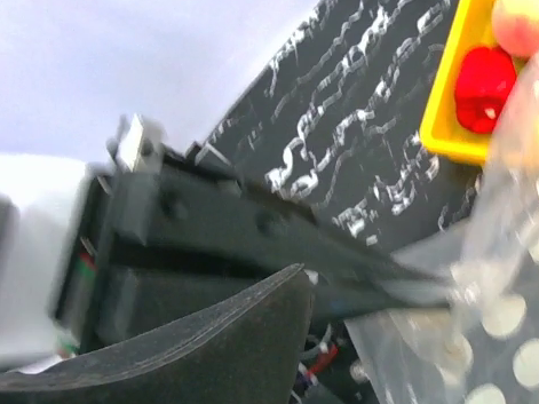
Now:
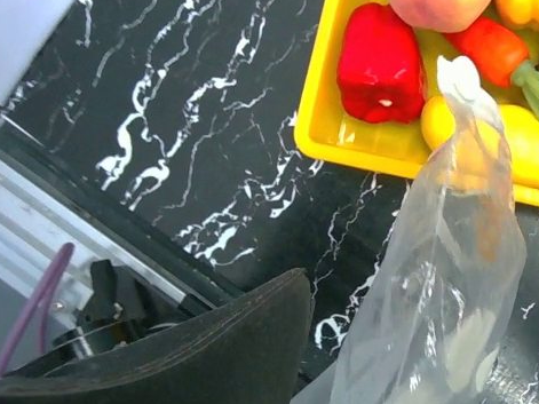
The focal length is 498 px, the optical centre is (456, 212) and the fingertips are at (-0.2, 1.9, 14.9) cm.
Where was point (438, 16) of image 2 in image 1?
[532, 40]
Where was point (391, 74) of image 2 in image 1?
[495, 86]
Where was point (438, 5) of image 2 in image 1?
[532, 32]
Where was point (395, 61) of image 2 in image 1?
[498, 77]
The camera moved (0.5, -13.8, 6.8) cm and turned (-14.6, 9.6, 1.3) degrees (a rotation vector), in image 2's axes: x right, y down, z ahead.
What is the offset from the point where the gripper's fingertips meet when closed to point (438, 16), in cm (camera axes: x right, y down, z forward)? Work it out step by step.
Match in image 1: (532, 40)
Lens distortion: small
Without the rotation = (532, 40) rotated by (14.6, -9.6, -1.3) degrees = (446, -118)
Disparity in y = -118 - 16 = -134 px
Pixels from centre = -118 - 212 = -330 px
Depth = (focal length * move down - pixels from centre * move ahead) / disparity = (498 * (-13.8) - (-330) * 6.8) / (-134) = (-6872.4 - (-2244)) / (-134) = -4628.4 / (-134) = 34.5 cm
Right of the camera = (x - centre x) * depth / focal length = (438 - 456) * 34.5 / 498 = -1.2 cm
Down from the camera = (y - centre y) * depth / focal length = (16 - 212) * 34.5 / 498 = -13.6 cm
Offset = (right, down, depth) - fingertips = (-1.2, -13.6, 34.5) - (-0.2, 1.9, 14.9) = (-1.0, -15.5, 19.6) cm
Between the fingers? no
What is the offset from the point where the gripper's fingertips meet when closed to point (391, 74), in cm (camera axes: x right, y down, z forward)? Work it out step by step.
Match in image 1: (495, 86)
Lens distortion: small
Without the rotation = (495, 86) rotated by (14.6, -9.6, -1.3) degrees = (406, -62)
Disparity in y = -62 - 74 = -136 px
Pixels from centre = -62 - 212 = -274 px
Depth = (focal length * move down - pixels from centre * move ahead) / disparity = (498 * (-13.8) - (-274) * 6.8) / (-136) = (-6872.4 - (-1863.2)) / (-136) = -5009.2 / (-136) = 36.8 cm
Right of the camera = (x - centre x) * depth / focal length = (391 - 456) * 36.8 / 498 = -4.8 cm
Down from the camera = (y - centre y) * depth / focal length = (74 - 212) * 36.8 / 498 = -10.2 cm
Offset = (right, down, depth) - fingertips = (-4.8, -10.2, 36.8) - (-0.2, 1.9, 14.9) = (-4.6, -12.1, 21.9) cm
Between the fingers? no
